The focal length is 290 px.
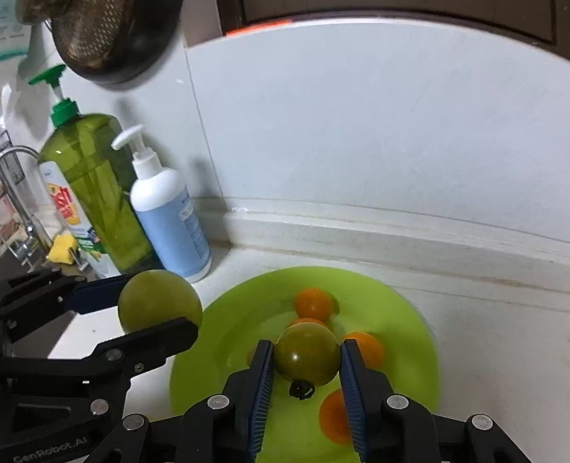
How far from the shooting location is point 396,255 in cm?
29.1

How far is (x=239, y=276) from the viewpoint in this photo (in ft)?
1.075

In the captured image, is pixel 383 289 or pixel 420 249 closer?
pixel 383 289

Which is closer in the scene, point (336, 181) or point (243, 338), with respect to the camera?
point (243, 338)

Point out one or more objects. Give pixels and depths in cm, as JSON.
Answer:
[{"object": "small green tomato", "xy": [307, 353], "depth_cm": 10.1}]

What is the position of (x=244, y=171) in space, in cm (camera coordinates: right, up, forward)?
(-4.6, 6.8, 31.6)

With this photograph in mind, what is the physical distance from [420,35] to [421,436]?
249 mm

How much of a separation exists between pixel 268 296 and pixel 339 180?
134mm

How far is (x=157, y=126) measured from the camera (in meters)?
0.312

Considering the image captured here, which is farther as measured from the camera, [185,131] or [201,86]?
[185,131]

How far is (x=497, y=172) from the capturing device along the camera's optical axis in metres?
0.207

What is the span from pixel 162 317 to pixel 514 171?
296 mm

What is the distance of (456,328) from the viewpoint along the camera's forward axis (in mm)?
223

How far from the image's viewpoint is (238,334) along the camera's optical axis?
0.251 metres

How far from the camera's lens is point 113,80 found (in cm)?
26.7

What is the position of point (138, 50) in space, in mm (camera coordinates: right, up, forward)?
(-153, 194, 228)

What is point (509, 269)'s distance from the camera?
9.40 inches

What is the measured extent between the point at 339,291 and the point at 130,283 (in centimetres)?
18.7
